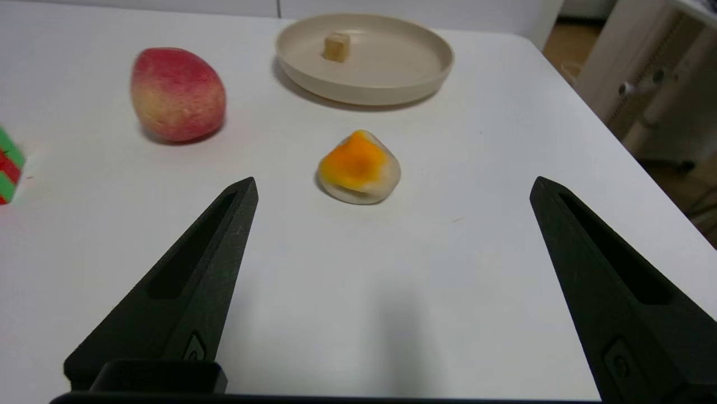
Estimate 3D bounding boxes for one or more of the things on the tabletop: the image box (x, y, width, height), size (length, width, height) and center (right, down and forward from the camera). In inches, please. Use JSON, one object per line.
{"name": "orange and white stone", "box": [318, 130, 83, 74], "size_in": [2.4, 1.4, 1.7], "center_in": [0.0, -0.9, 11.4]}

